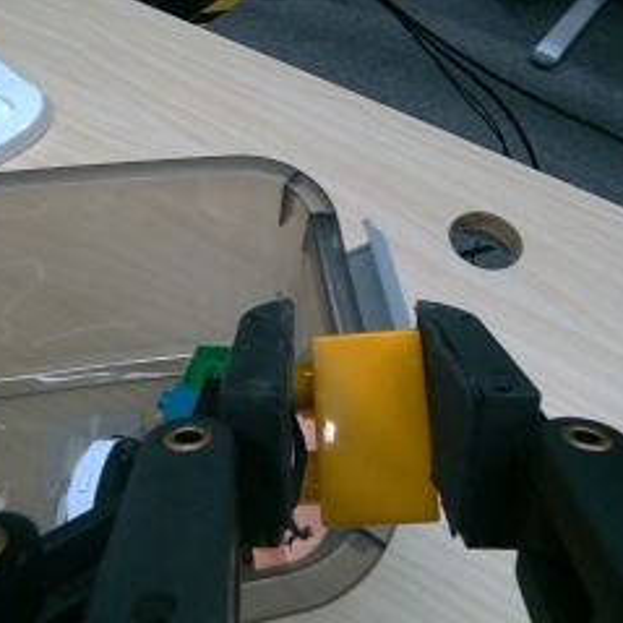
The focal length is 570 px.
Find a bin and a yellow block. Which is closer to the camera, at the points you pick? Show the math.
Bin: at (19, 259), depth ≈ 24.5 cm
Yellow block: at (374, 441), depth ≈ 9.3 cm
Depths: 9.3 < 24.5
Closer to the camera: yellow block
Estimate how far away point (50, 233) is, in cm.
23.5
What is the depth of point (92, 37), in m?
0.474
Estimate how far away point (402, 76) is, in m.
1.501
